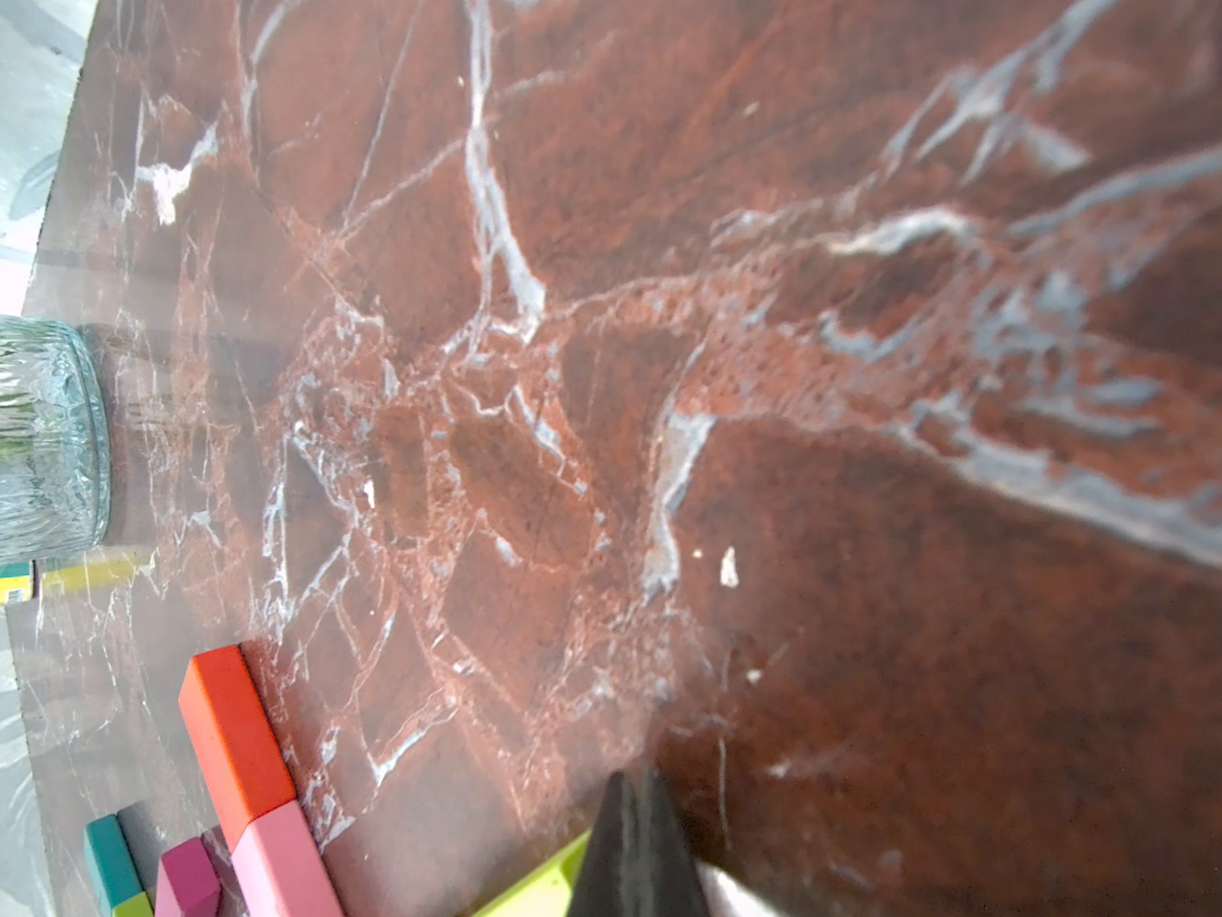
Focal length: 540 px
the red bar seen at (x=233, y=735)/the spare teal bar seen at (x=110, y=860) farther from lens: the spare teal bar
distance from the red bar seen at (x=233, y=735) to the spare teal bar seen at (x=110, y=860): 10.8 inches
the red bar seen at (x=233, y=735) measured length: 2.3 inches
